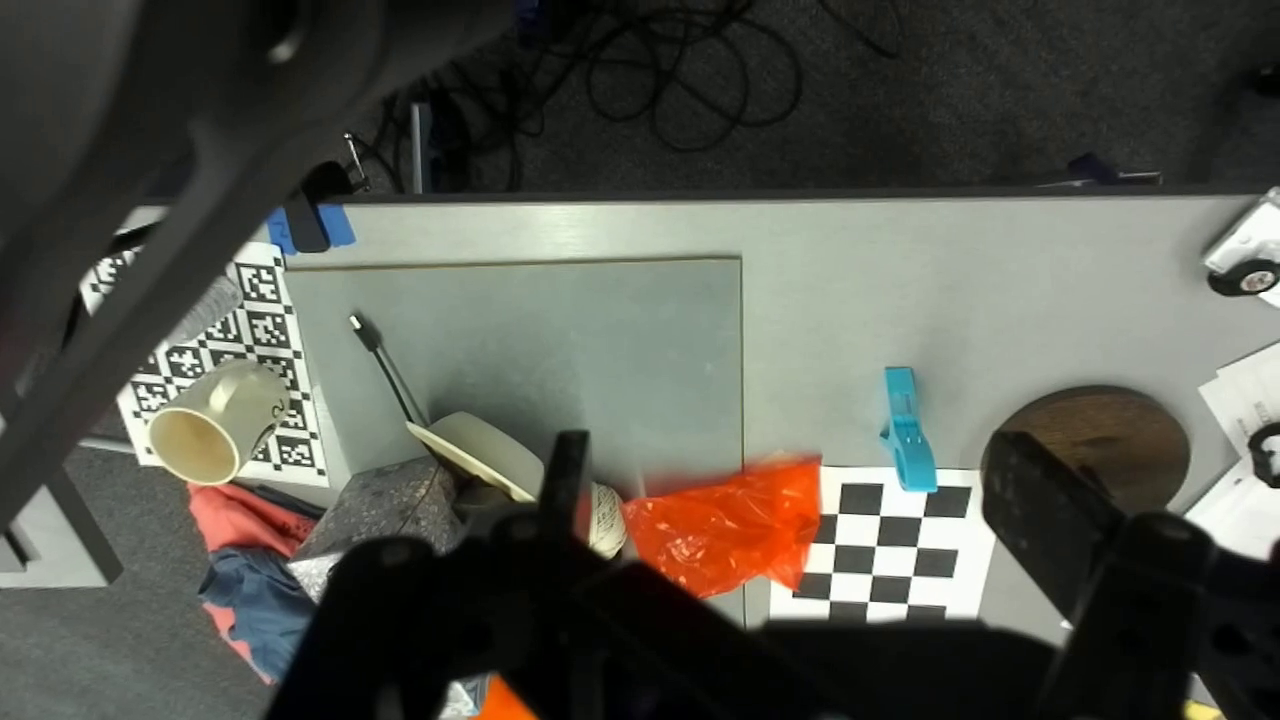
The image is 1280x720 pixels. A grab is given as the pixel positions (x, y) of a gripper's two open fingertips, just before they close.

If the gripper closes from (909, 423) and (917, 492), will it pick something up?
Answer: Yes

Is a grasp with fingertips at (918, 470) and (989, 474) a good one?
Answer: No

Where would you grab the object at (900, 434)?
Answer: [[881, 453], [947, 452]]

